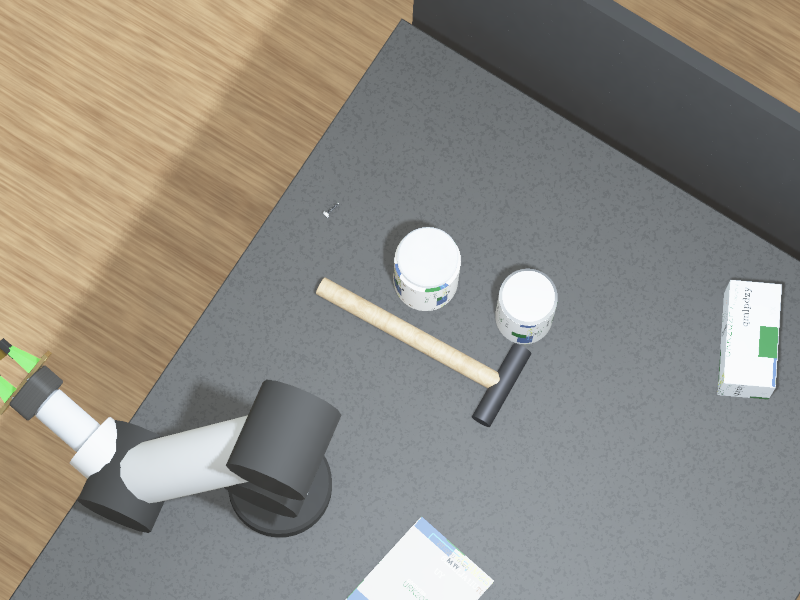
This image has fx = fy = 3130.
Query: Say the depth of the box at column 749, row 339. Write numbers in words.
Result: Three hundred ninety-six centimetres
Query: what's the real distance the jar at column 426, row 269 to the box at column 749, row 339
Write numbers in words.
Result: Forty-two centimetres
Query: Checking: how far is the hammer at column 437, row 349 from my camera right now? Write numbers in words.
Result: Four hundred centimetres
